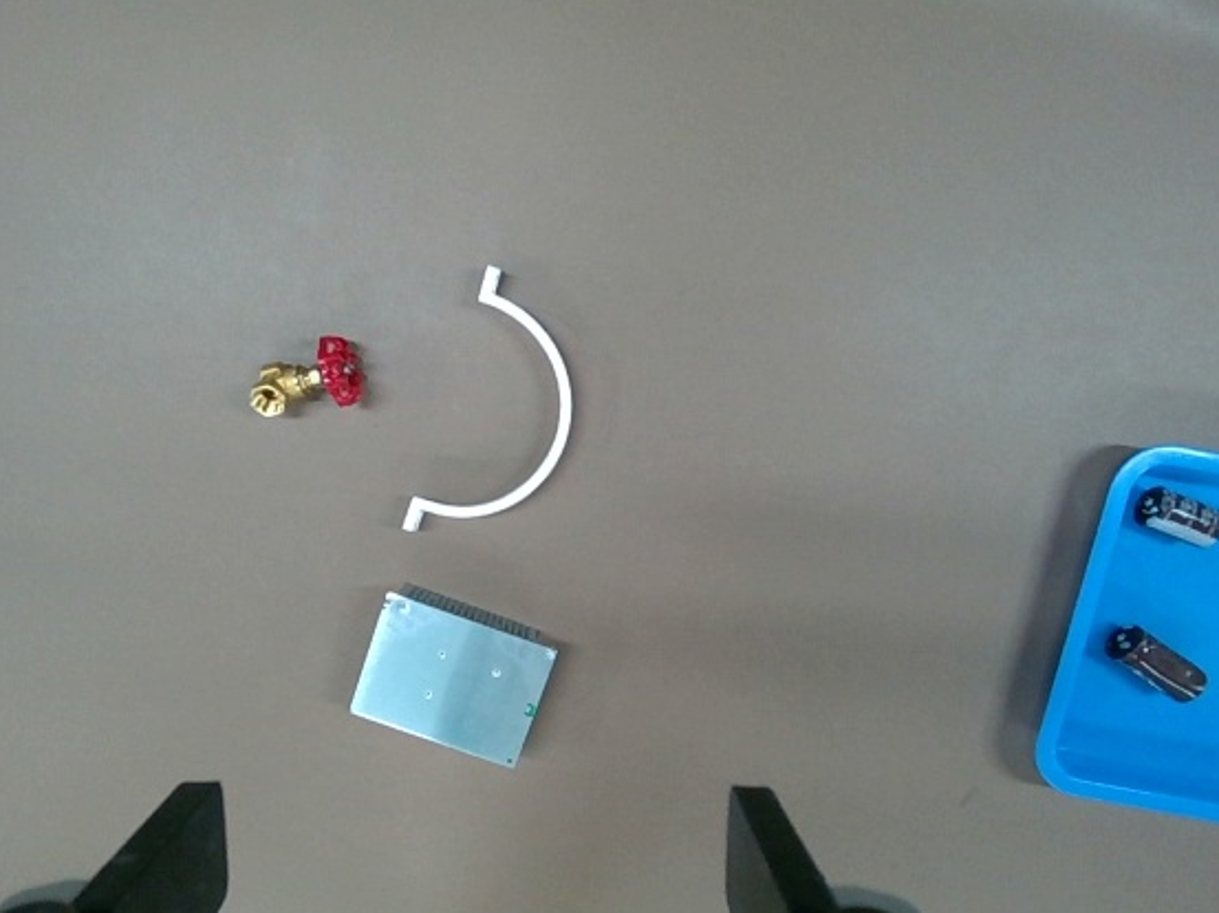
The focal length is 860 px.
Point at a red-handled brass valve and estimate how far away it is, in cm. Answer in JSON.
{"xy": [285, 384], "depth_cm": 60.4}
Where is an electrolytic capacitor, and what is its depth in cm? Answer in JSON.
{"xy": [1131, 645], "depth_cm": 61.1}
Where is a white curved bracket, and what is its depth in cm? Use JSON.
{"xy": [422, 506], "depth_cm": 62.2}
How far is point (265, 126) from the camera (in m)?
0.61
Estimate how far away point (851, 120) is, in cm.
59.0
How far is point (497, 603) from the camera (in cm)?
65.4
